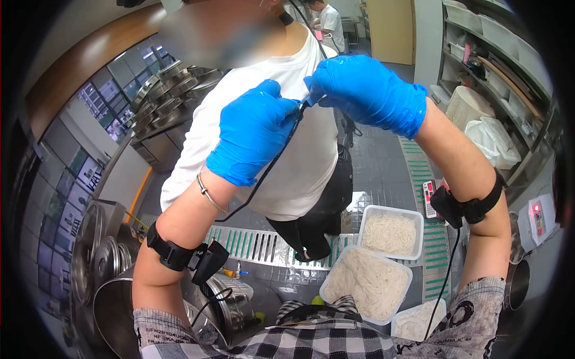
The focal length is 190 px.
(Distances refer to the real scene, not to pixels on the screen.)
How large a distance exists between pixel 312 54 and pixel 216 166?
0.262 m

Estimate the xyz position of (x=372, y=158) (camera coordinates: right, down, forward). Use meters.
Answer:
(0.863, -0.219, 1.721)

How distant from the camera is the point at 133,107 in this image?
1.264 metres

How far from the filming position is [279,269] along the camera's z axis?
132.9 cm

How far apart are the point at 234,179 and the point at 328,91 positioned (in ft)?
0.419

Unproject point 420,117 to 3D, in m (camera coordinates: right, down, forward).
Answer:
(0.123, -0.058, 0.130)

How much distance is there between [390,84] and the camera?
0.436 ft

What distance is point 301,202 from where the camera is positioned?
0.472 m

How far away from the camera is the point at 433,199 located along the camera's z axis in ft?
0.667

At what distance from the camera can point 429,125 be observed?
0.131 meters

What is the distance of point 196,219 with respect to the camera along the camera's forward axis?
7.10 inches

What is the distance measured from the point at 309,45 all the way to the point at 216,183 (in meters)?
0.293

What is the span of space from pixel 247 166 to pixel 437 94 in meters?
2.236

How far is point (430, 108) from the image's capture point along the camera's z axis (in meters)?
0.129

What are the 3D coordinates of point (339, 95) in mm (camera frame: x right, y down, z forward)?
(48, -78, 153)

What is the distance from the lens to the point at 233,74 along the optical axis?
0.239m

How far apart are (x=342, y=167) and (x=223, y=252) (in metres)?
0.404
